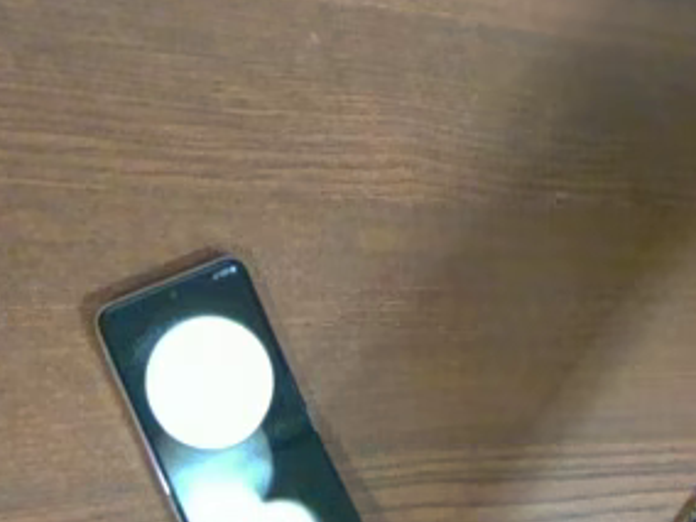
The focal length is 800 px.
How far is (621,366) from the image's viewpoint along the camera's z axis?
0.446 m

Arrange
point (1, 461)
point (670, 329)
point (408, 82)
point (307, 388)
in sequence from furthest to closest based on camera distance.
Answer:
point (670, 329)
point (408, 82)
point (307, 388)
point (1, 461)

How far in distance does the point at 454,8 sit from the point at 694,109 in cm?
17.9

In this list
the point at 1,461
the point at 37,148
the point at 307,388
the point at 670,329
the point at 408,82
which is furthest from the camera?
the point at 670,329

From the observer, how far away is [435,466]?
15.21 inches

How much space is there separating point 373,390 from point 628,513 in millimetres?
162

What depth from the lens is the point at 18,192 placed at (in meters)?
0.332

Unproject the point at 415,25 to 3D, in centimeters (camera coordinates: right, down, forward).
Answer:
(3.6, -12.8, 43.5)

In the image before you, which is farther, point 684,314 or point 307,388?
point 684,314

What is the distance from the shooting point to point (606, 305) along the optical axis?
45.0 cm

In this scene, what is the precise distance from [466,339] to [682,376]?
0.145m

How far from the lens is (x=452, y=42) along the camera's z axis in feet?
1.454

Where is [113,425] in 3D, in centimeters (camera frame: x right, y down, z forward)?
(-9.8, 6.9, 33.0)

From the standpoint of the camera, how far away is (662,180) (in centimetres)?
48.8

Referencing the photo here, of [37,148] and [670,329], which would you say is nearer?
[37,148]

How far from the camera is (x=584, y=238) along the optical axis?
454 millimetres

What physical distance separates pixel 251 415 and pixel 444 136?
0.183 metres

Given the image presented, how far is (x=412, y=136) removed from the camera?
16.54 inches

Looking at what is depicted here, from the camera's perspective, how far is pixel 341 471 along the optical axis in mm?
367

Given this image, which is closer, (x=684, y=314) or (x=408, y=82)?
(x=408, y=82)

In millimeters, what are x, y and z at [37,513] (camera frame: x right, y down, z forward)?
(-123, 100, 311)

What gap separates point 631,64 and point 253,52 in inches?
9.68

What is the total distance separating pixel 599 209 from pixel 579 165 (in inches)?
1.09
